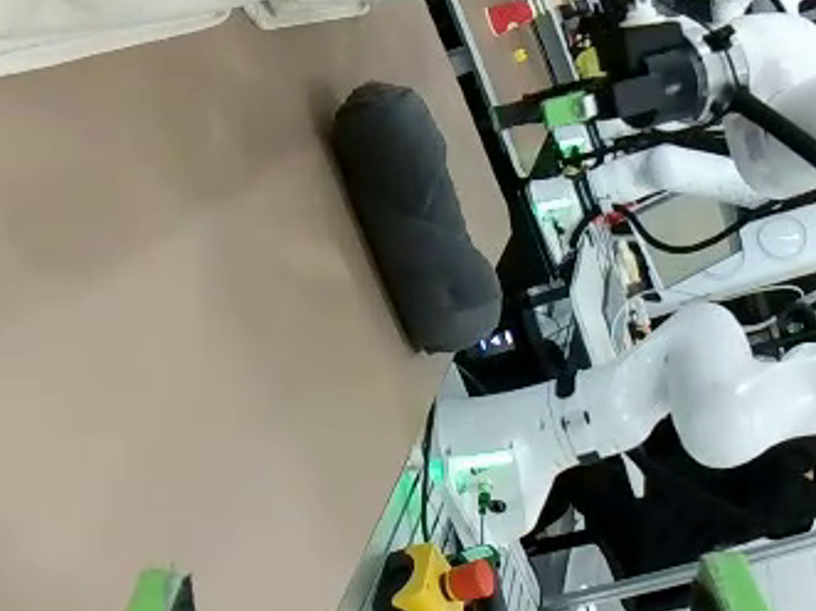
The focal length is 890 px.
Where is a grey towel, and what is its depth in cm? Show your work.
Position in the image: (412, 213)
Edge pixels: (362, 85), (465, 349)
Size in pixels = √((465 - 362)² + (349 - 85)²) = 283 px
True size ≈ 21.2 cm
Depth = focal length · true size / size in pixels = 890 · 21.2 / 283 = 66.7 cm
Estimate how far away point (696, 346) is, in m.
0.973
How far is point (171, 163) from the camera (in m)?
0.439
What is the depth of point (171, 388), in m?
0.390
